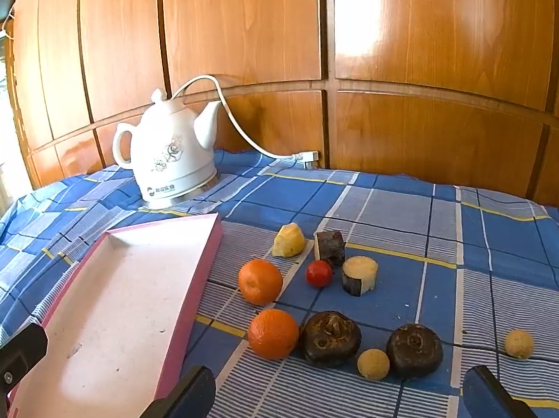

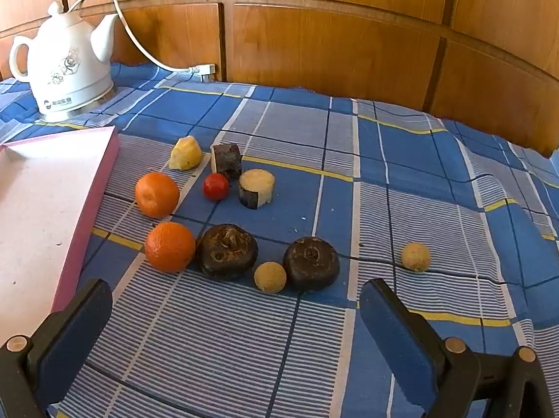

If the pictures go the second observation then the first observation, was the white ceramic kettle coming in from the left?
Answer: yes
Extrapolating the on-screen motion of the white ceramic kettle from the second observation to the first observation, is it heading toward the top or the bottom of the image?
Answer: the bottom
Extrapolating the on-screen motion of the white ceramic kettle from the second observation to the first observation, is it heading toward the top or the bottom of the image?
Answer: the bottom
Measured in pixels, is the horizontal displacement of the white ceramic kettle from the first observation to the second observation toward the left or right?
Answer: left
